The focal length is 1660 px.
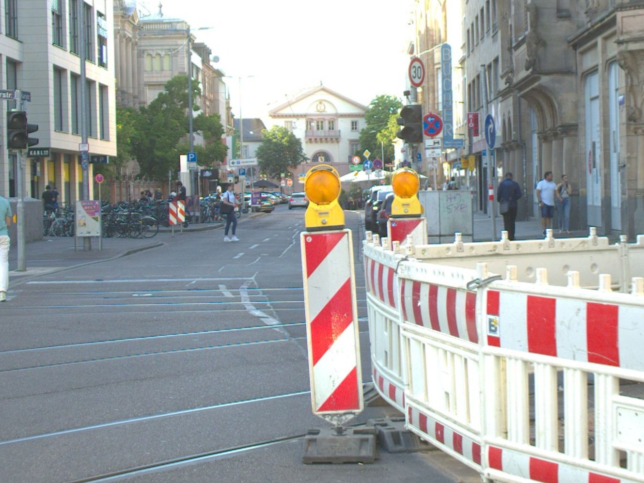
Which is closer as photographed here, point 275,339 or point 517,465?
point 517,465

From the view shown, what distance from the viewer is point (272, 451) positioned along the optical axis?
9.47 metres

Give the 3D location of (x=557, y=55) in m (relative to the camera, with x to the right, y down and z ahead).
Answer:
(6.53, -5.13, 46.09)

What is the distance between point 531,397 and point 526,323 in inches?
13.1

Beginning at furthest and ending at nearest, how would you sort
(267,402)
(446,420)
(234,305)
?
(234,305), (267,402), (446,420)

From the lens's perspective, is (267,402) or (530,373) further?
(267,402)

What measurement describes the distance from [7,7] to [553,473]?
73580 millimetres

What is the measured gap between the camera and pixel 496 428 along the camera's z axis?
7549mm

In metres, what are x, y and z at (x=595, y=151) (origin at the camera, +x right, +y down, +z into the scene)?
(7.54, -2.45, 45.92)

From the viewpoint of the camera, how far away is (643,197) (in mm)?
36134

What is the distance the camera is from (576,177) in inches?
1724

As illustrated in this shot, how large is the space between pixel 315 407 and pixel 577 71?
3623 centimetres

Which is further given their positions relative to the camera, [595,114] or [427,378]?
[595,114]

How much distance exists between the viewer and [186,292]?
2312cm

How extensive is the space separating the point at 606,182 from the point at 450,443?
36.1 meters

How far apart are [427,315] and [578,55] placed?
37721 mm

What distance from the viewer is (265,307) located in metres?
19.8

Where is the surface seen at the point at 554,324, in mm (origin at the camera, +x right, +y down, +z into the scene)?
(990, 352, 7107)

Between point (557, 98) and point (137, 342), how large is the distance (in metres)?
34.8

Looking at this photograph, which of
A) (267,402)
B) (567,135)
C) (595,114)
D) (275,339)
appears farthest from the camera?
(567,135)

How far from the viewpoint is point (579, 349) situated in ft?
23.1

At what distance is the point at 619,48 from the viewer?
41239 mm

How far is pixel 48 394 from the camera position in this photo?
12.0m
